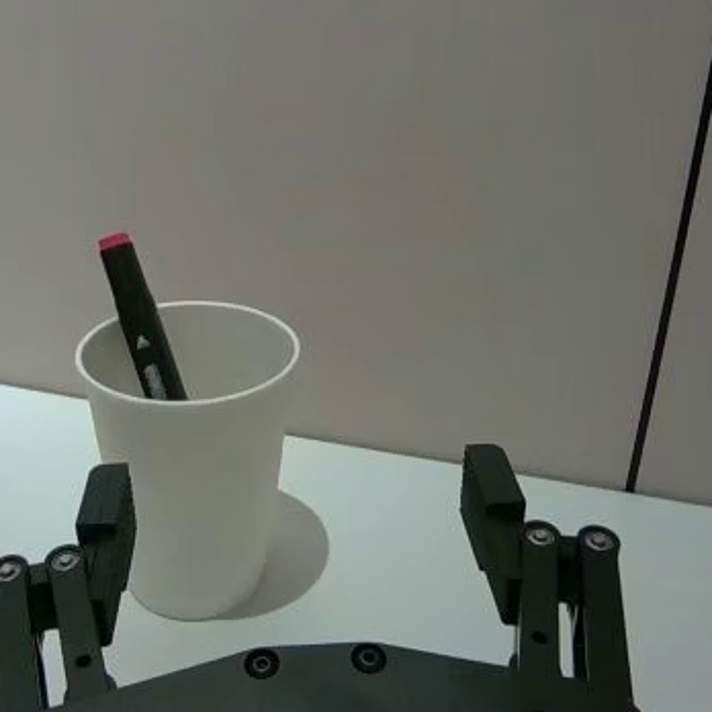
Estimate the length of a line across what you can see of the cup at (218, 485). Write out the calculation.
Actual size ~ 12.7 cm
Edge pixels: (175, 303), (245, 595)
Size in the image = sqrt((245 - 175)**2 + (595 - 303)**2) = 300 px
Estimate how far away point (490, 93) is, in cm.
36.3
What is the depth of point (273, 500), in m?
0.331
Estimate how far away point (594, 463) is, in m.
0.419
